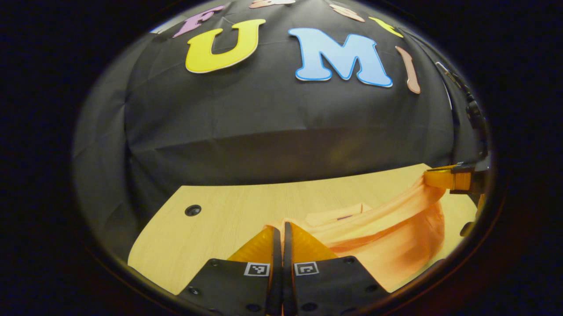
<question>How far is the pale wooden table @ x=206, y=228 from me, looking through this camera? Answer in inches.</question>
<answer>about 9.9 inches</answer>
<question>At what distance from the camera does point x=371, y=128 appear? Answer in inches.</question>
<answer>about 15.7 inches</answer>
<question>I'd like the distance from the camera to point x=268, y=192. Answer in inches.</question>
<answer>about 15.0 inches</answer>
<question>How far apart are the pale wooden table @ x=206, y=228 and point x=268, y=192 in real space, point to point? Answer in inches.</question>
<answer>about 7.9 inches</answer>
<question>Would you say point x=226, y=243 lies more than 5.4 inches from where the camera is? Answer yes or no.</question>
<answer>yes</answer>
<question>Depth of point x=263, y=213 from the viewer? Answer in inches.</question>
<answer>about 12.0 inches</answer>
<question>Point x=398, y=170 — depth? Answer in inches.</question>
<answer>about 16.4 inches</answer>
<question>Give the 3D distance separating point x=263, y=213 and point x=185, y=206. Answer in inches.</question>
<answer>about 9.2 inches</answer>
